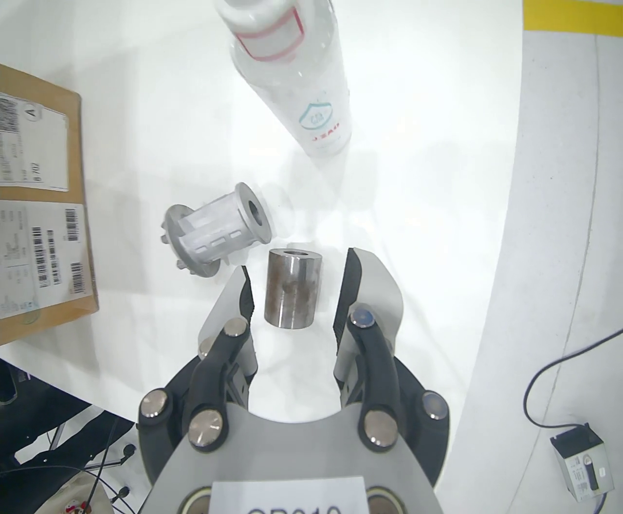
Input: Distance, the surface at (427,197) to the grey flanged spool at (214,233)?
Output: Roughly 14.8 cm.
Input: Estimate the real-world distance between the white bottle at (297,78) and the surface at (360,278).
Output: Roughly 7.7 cm.
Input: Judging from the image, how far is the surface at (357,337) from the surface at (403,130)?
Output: Roughly 14.7 cm.
